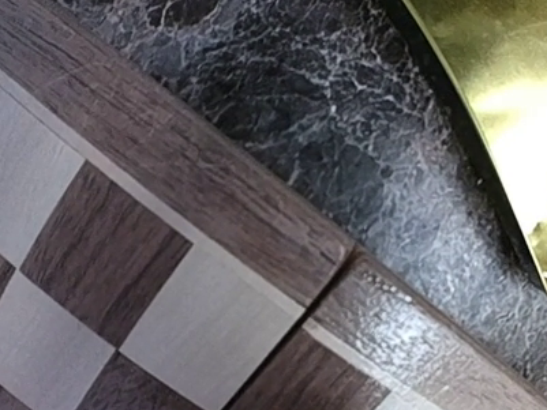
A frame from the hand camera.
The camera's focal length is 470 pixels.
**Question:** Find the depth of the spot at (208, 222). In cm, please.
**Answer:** about 9.6 cm

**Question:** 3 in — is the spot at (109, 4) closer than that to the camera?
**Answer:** no

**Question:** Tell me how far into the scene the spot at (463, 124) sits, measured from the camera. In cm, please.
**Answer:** about 11.1 cm

